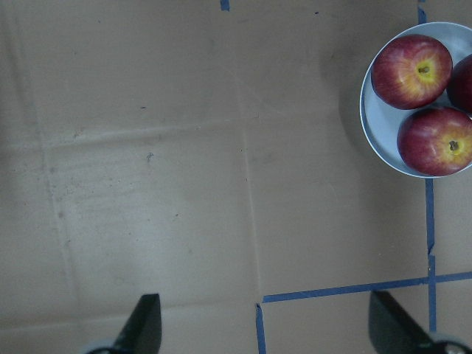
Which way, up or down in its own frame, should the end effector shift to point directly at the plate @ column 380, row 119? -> up
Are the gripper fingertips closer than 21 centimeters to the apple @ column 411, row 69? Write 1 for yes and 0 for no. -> 0
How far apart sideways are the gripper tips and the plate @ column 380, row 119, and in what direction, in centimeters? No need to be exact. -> 16 right
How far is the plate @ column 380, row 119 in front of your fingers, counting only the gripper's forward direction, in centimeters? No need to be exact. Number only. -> 27
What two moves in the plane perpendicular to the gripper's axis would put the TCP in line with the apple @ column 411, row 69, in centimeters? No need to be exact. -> 16 right, 15 up
